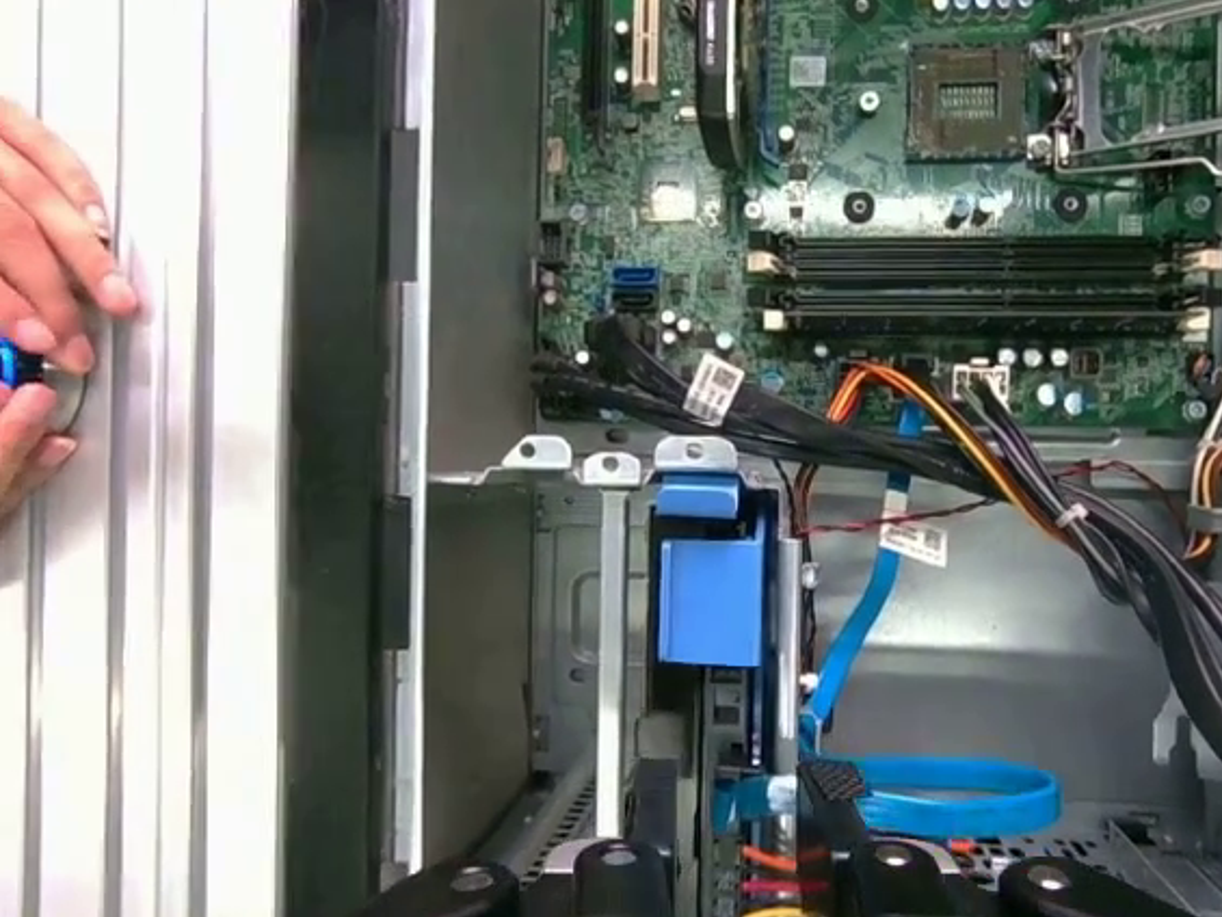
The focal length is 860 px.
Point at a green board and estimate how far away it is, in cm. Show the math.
Position in the image: (636, 197)
Endpoints: (544, 168), (1212, 188)
Apparent size = sqrt((1212 - 544)^2 + (188 - 168)^2) = 668 px
True size: about 24.5 cm
Distance = focal length * true size / apparent size = 860 * 24.5 / 668 = 31.5 cm
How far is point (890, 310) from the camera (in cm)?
30.1
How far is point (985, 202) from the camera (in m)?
0.310
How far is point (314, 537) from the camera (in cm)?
17.4
